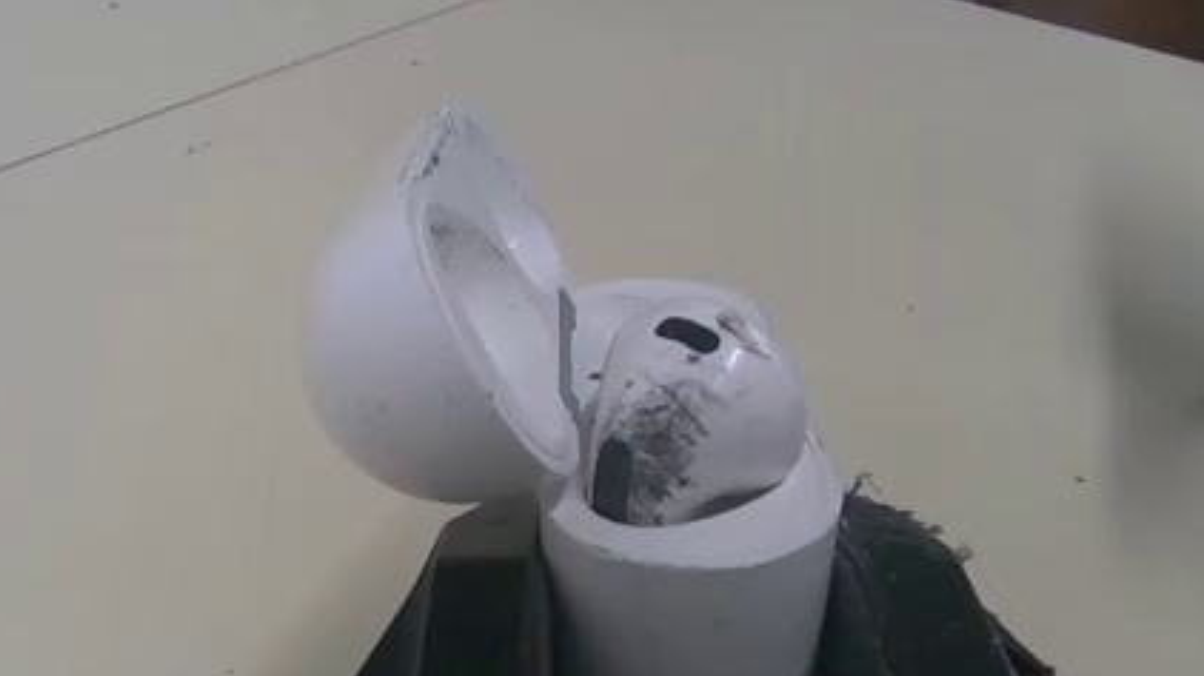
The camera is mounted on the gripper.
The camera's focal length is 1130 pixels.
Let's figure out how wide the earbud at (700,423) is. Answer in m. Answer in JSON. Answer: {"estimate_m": 0.014}
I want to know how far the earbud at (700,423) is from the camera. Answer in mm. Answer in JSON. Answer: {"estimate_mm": 71}
